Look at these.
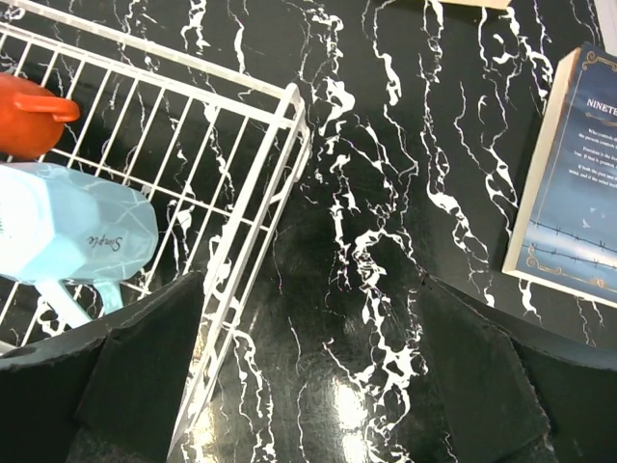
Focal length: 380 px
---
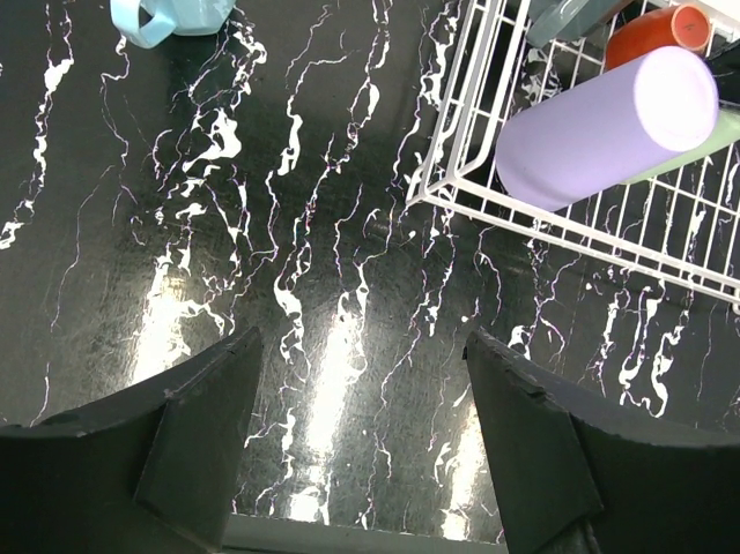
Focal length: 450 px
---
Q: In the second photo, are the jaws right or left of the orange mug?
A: Left
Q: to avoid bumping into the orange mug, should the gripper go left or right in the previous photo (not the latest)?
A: Right
